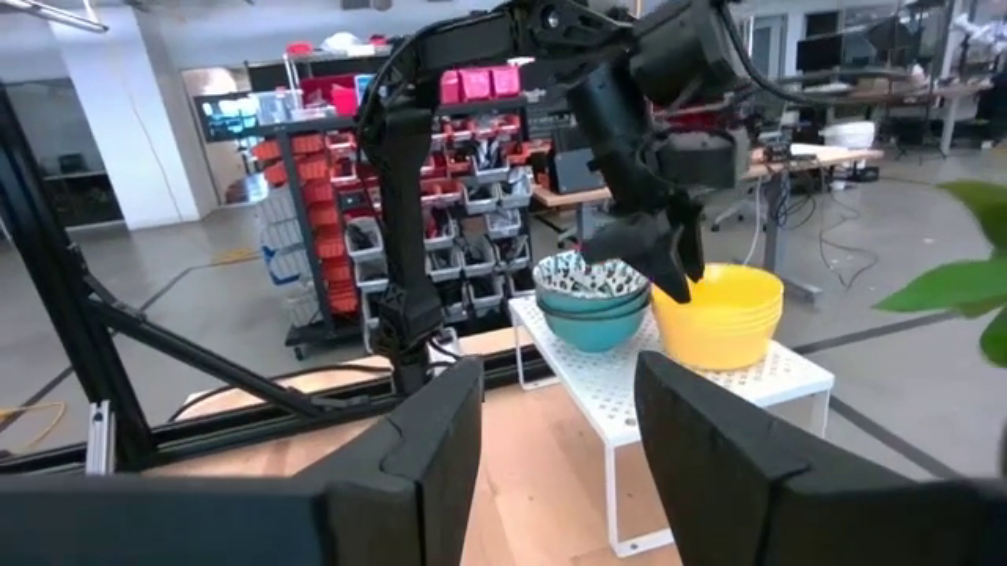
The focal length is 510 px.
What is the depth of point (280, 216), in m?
2.70
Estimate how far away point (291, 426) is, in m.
0.69
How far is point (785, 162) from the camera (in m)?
2.56
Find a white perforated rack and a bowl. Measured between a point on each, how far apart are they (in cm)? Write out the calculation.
White perforated rack: at (784, 378), depth ≈ 45.6 cm
Bowl: at (595, 330), depth ≈ 49.8 cm
Difference in the image plane ≈ 16.8 cm
Depth difference = 49.8 - 45.6 = 4.2 cm
Total distance = √(difference in the image plane² + depth difference²) = √(16.8² + 4.2²) = 17.3 cm
